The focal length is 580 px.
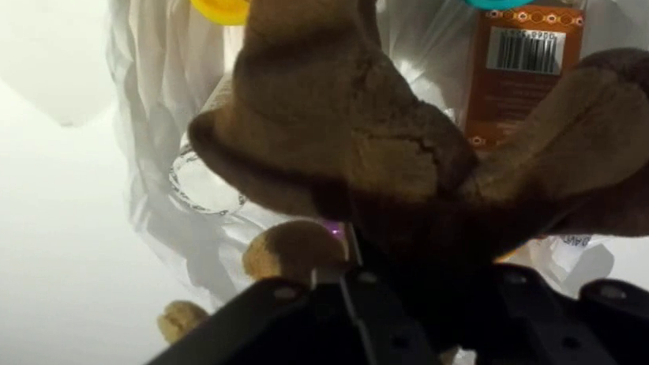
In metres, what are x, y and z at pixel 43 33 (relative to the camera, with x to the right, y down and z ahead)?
(-0.171, -0.090, 0.344)

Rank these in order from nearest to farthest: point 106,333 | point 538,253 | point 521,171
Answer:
point 521,171, point 538,253, point 106,333

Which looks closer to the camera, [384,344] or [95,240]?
[384,344]

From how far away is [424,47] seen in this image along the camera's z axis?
297 mm

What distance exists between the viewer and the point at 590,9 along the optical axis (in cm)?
26.8

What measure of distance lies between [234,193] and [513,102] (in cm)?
13.2

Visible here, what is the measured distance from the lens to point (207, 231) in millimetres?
322

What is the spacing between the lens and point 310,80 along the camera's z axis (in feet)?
0.449

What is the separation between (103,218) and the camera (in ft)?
1.432

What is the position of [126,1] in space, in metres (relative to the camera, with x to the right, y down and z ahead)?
(-0.081, -0.074, 0.232)

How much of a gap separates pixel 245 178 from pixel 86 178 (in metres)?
0.305

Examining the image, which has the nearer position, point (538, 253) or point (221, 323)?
point (221, 323)

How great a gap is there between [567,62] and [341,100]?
14.7 cm

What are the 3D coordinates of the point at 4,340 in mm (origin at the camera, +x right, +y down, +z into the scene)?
(-327, 162, 582)

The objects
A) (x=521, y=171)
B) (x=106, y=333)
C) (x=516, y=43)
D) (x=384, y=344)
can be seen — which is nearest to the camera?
(x=384, y=344)

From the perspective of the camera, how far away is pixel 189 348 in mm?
101

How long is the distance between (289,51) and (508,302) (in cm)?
7.4

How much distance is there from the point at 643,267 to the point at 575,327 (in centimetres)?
30.7

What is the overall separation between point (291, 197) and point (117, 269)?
0.372 m

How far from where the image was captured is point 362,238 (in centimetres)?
14.8

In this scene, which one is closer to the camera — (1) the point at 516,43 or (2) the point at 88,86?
(1) the point at 516,43

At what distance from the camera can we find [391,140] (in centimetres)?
13.6

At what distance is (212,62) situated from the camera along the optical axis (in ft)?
1.064
